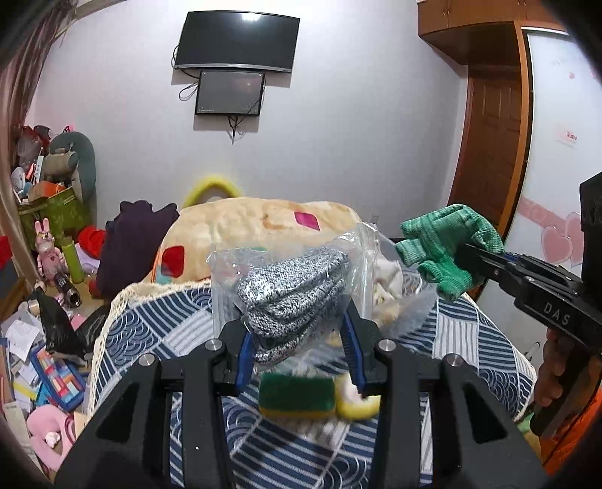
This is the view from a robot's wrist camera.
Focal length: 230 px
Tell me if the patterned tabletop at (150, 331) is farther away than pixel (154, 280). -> no
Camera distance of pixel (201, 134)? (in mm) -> approx. 1235 mm
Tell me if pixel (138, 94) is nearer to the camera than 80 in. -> yes
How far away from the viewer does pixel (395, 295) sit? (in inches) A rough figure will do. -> approx. 10 in
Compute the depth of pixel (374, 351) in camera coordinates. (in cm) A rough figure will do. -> approx. 8 cm
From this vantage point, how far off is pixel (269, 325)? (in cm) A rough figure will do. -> approx. 9 cm
